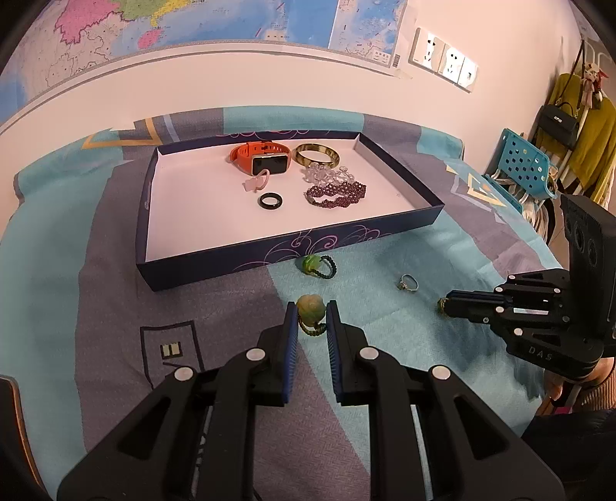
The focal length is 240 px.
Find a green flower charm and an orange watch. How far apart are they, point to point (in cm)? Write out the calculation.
Green flower charm: pixel (311, 306), depth ≈ 12.3 cm
Orange watch: pixel (253, 157), depth ≈ 23.7 cm
Offset across the image ≈ 14.3 cm
Depth offset = 23.7 - 12.3 = 11.4 cm
Straight-line distance = √(offset across the image² + depth offset²) = √(14.3² + 11.4²) = 18.3 cm
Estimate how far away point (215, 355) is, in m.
0.127
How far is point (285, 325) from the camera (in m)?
0.099
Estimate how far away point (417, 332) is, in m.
0.162
